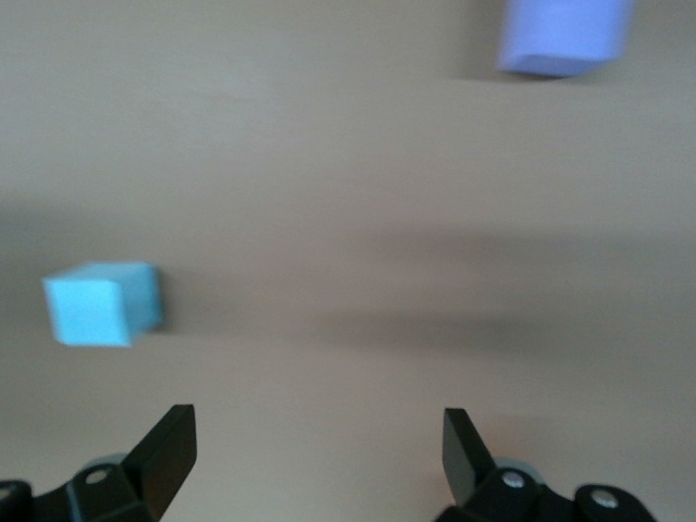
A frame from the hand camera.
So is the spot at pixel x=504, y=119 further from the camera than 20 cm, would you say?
yes
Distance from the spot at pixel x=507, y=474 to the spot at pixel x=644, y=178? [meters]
The distance is about 0.357 m.
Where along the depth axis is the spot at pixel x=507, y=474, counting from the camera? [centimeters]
It's about 10.6 cm away.
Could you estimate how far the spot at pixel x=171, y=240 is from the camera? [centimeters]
I'd estimate 39.8 cm.
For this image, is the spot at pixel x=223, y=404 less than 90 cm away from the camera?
yes
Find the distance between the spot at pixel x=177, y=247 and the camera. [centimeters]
Approximately 39.9 cm.
